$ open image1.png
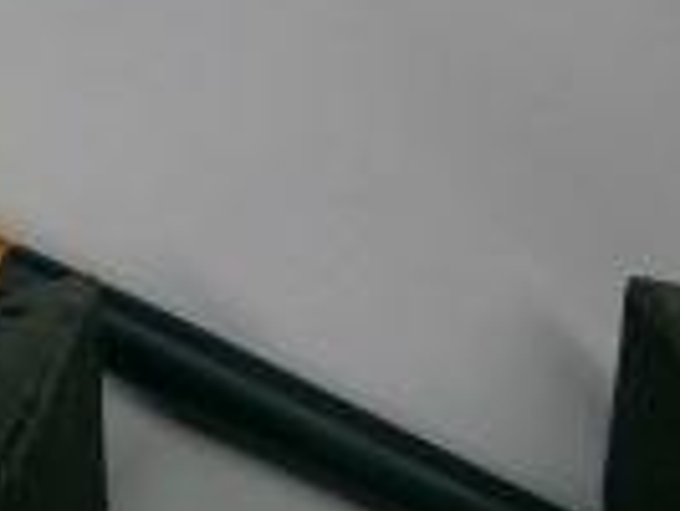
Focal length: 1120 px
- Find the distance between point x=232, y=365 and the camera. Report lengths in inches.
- 4.3 inches
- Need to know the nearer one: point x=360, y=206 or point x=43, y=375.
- Point x=43, y=375
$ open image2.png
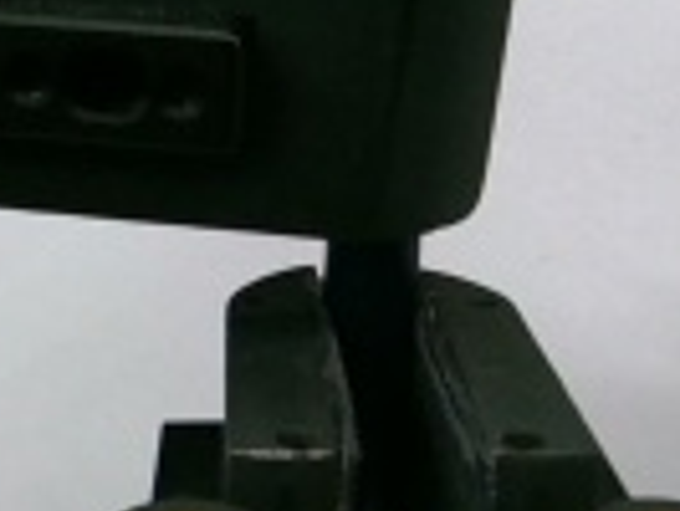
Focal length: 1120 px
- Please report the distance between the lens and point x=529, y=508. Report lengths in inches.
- 3.0 inches
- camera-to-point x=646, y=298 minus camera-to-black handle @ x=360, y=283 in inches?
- 8.0 inches
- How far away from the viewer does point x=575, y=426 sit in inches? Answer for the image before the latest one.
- 4.4 inches
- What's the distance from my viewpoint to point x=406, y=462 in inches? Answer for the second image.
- 3.7 inches
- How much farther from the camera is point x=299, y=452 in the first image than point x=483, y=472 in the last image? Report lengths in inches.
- 1.2 inches
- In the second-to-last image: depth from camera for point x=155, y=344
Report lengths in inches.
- 4.3 inches
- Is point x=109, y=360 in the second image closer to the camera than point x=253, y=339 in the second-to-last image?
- Nope
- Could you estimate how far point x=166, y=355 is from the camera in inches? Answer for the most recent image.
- 12.1 inches
